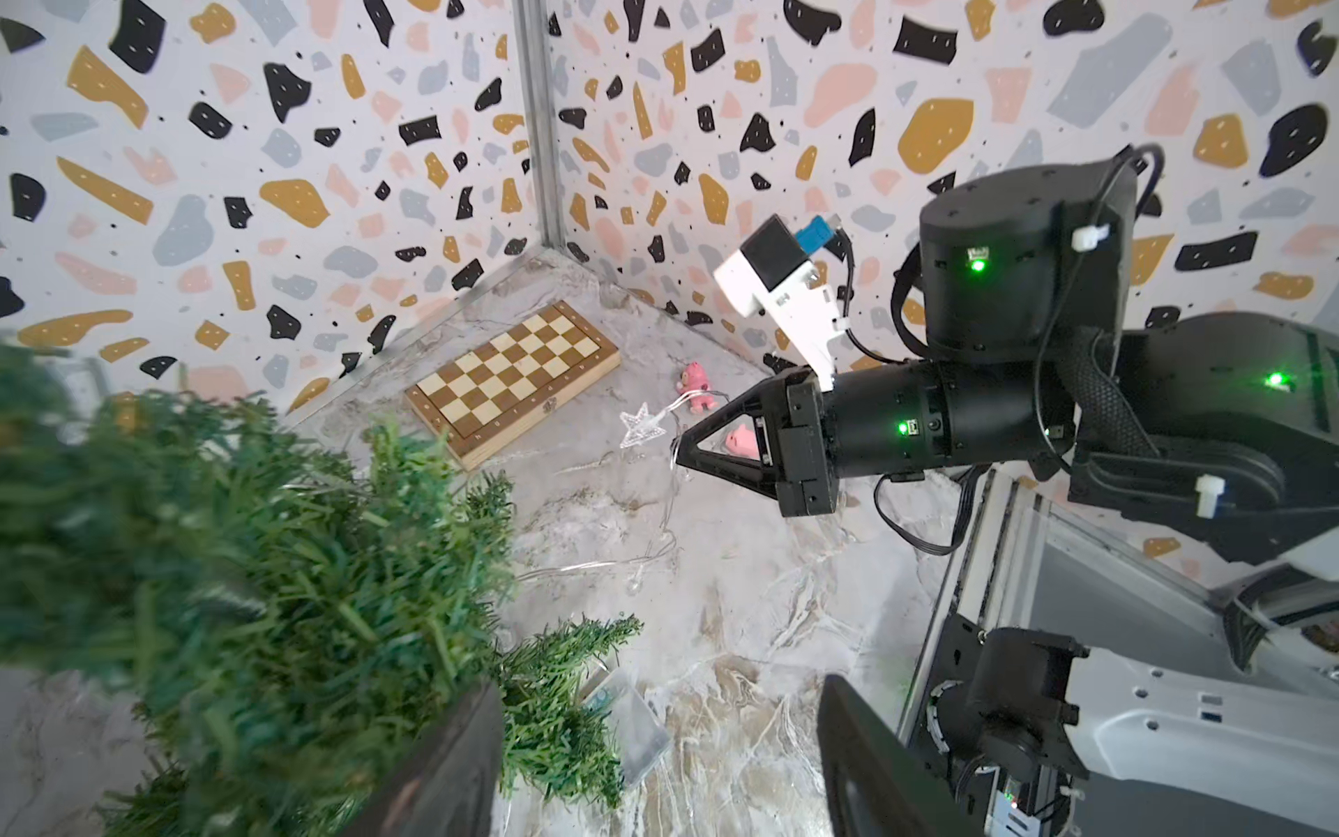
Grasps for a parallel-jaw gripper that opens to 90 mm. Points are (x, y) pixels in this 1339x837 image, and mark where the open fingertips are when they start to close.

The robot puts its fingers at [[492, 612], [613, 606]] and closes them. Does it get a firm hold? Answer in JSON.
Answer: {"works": false, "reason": "misses"}

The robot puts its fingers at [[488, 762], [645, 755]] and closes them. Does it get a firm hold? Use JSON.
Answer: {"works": true}

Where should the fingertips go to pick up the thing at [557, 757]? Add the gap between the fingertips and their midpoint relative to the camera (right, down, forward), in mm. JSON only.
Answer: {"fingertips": [[501, 680], [600, 686]], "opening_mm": 52, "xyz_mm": [-59, 124, 251]}

